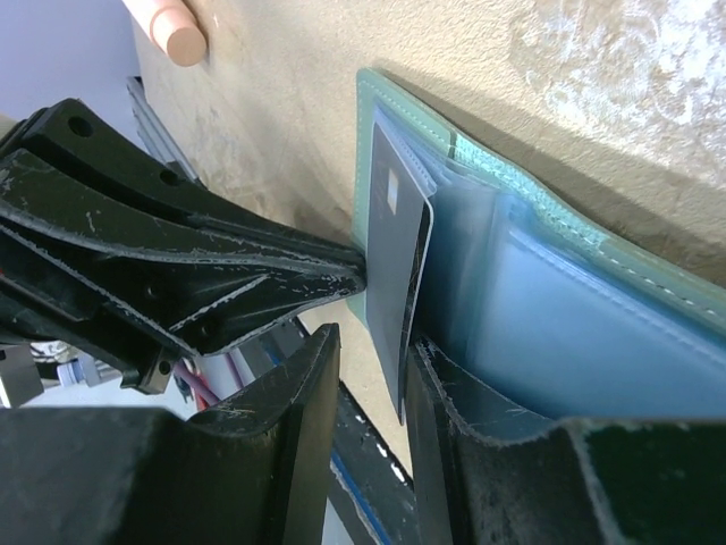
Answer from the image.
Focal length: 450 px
Q1. What depth does the camera see pixel (238, 503) at?
a: 0.9 inches
b: 2.1 inches
c: 1.4 inches
A1. b

Q2. Is pixel (456, 282) in front of the holder at (590, 329), as seen from the camera?
a: No
b: Yes
A2. a

Q3. please estimate depth for pixel (515, 151)
a: 6.5 inches
b: 2.8 inches
c: 4.2 inches
A3. c

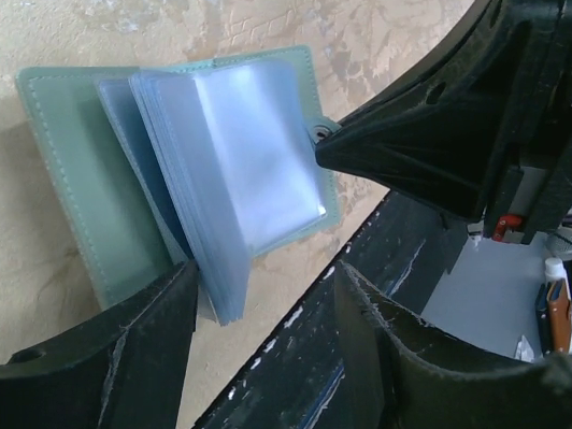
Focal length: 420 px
Q4. What depth does the camera see the soft grey-green bifold card holder at (61, 171) at?
a: 9.1 inches
b: 5.1 inches
A4. b

Q5. Is pixel (410, 165) in front of pixel (534, 162), as seen from the camera?
a: No
b: Yes
A5. a

Q6. please estimate depth for pixel (555, 269)
a: 77.8 inches
b: 27.6 inches
c: 16.4 inches
d: 46.3 inches
A6. b

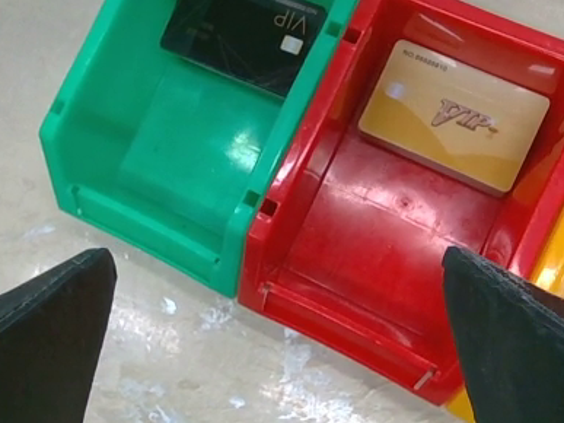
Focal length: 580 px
Q7. What depth does the camera see pixel (338, 222) at?
a: 33.7 inches
b: 53.7 inches
c: 13.3 inches
d: 21.1 inches
A7. c

Q8. please estimate depth for the tan-orange card at (455, 114)
a: 77.3 inches
b: 22.2 inches
c: 41.4 inches
d: 11.9 inches
A8. d

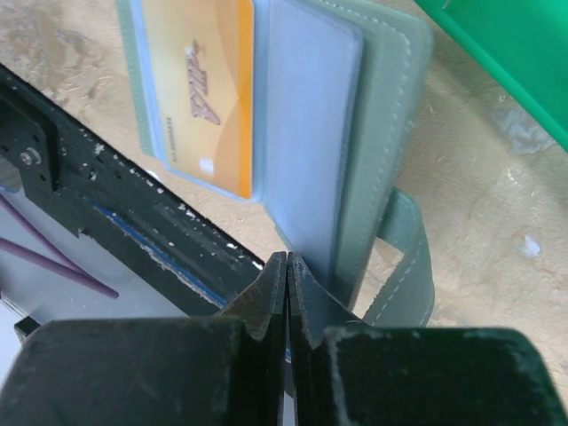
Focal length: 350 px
Q9. What depth does the camera see the green bin at (505, 52) at?
a: 1.4 inches
b: 0.3 inches
c: 3.0 inches
d: 0.7 inches
A9. c

Q10. please estimate depth for the open card holder at (377, 133)
a: 4.0 inches
b: 6.7 inches
c: 11.0 inches
A10. a

